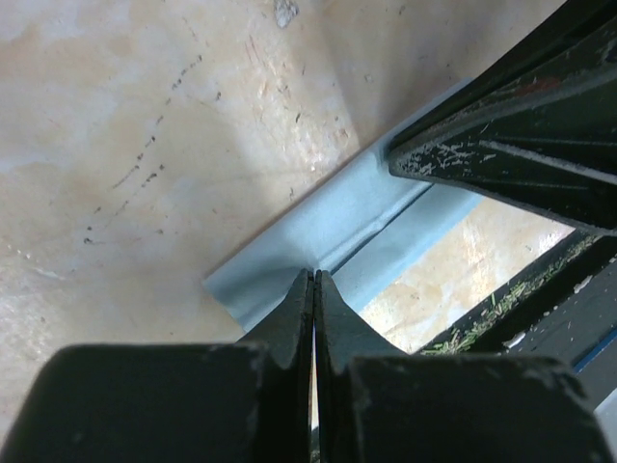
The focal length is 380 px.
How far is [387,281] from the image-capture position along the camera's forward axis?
0.169 m

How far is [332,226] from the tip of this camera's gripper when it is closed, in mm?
22

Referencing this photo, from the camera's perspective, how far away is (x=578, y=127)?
11.1 cm

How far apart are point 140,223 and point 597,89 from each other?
0.138m

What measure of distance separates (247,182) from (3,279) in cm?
7.8

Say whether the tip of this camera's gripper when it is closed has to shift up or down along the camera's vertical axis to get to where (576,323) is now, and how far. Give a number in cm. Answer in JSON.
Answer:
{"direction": "down", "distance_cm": 4.3}

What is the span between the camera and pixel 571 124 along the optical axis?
11.1 cm

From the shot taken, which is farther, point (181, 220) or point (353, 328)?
point (181, 220)

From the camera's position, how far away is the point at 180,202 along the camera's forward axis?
0.125m

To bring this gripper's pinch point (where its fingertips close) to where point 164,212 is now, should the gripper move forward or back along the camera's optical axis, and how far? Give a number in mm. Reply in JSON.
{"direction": "back", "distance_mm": 26}

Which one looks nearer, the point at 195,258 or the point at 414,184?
the point at 195,258

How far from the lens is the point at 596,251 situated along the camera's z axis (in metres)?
0.259

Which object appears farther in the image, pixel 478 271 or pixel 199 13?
pixel 478 271

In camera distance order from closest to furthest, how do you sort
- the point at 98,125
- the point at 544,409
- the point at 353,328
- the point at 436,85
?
the point at 544,409 < the point at 353,328 < the point at 98,125 < the point at 436,85

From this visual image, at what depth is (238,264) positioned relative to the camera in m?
0.137

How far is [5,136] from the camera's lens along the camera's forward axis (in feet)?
0.332

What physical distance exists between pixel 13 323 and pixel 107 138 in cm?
6.3

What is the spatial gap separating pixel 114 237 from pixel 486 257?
0.174 meters

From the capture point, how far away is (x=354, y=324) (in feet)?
0.303

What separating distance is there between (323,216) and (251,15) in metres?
0.073

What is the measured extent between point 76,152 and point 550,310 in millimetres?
265

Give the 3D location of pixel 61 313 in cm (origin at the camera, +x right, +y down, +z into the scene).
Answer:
(-8.0, 2.6, 11.8)

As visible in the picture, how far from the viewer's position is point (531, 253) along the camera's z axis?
0.702 feet

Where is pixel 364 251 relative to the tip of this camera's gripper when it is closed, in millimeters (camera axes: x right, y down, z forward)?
(21, -11, 12)

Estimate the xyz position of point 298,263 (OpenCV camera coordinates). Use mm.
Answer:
(-6, 12, 148)

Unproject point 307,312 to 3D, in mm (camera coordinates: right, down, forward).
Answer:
(-2, 22, 103)

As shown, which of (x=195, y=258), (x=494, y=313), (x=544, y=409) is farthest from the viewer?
(x=494, y=313)
